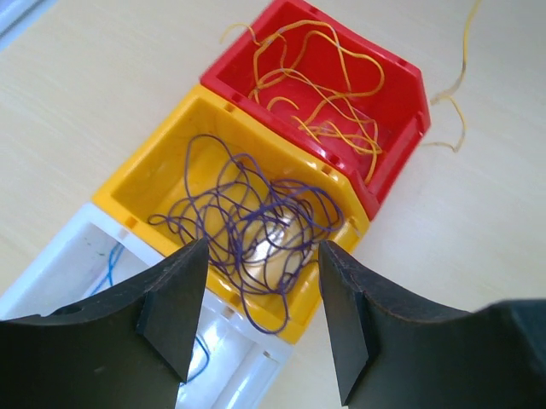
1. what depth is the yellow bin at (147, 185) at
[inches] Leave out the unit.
10.2
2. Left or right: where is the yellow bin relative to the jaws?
left
